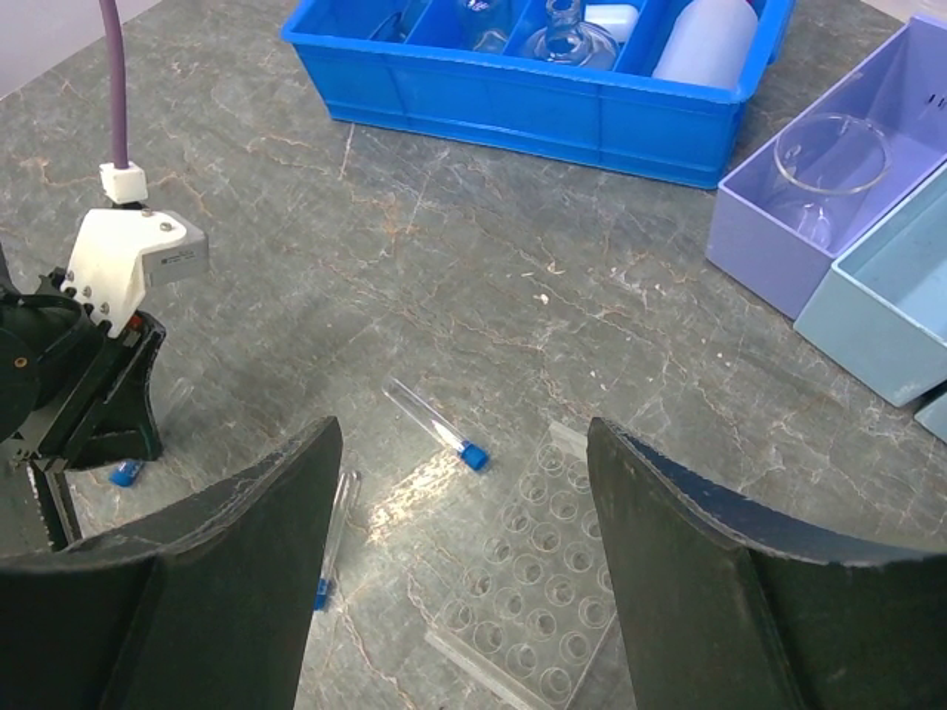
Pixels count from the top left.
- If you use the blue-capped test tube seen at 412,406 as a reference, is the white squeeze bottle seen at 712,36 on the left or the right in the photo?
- Right
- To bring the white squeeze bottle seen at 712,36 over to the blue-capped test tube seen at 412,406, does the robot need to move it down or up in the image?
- Down
